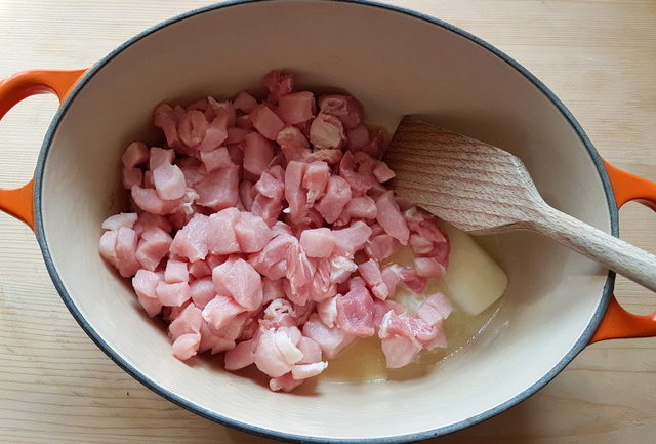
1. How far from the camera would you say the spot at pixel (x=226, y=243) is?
approximately 47.2 cm
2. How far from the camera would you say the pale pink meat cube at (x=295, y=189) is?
approximately 49.2 cm
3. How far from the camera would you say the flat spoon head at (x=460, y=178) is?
approximately 48.8 cm
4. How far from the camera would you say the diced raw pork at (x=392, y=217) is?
approximately 50.7 cm
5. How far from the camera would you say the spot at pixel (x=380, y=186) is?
approximately 51.8 cm
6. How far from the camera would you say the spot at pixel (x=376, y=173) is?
approximately 51.5 cm
